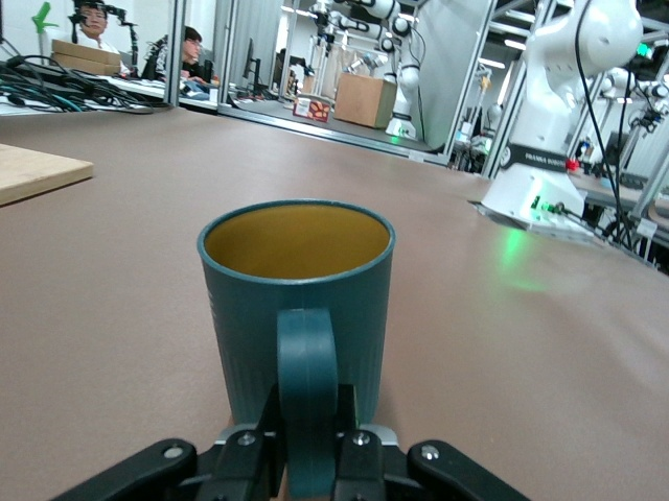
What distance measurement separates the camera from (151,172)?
59.3cm

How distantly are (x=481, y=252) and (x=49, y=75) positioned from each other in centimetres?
120.5

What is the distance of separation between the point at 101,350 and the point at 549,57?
859mm

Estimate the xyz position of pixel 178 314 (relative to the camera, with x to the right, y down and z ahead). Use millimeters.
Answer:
(-107, 40, 271)

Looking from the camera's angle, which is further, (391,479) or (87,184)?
(87,184)

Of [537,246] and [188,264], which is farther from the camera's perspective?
[537,246]

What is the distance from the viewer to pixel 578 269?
0.592 meters

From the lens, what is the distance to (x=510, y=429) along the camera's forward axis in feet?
0.762

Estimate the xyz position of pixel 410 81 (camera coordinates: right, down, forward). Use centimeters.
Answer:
(43.8, -104.7, 243.7)

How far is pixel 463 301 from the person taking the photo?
39.3 centimetres

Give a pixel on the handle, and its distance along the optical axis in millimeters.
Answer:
(307, 397), 115 millimeters

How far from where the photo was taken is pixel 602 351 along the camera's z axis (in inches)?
13.90

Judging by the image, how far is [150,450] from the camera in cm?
11.0

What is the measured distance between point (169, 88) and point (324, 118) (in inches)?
45.35

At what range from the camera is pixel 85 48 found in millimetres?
2086

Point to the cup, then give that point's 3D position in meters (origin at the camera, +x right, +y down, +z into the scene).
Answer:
(298, 303), at (-0.013, 0.015, 0.130)

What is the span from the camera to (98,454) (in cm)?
16.5

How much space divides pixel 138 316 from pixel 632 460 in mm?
308

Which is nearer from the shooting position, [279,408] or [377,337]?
[279,408]
